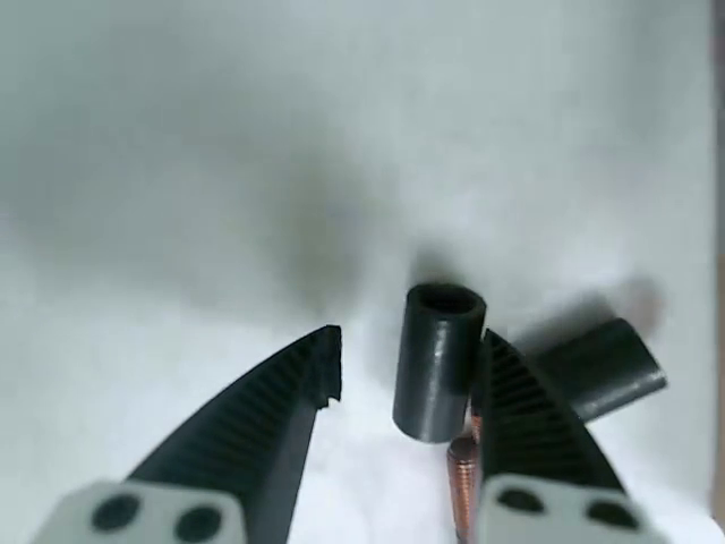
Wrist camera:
> What's the camera depth reading for the copper bolt at (463, 482) in meters? A rough figure will do. Just the number.
0.14
> How far apart, point to point, are the upright sleeve at (441, 363) and the copper bolt at (463, 482) in meters? A rough figure will do. Just the number.
0.05
> What's the distance between the spot at pixel (536, 270) and the spot at pixel (303, 493) in meters? A rough figure will do. Just the number.
0.09
> Tell me how far it is between the spot at pixel (452, 472) and the spot at pixel (270, 280). Measure in meters. A rough figure will do. Just the number.
0.07
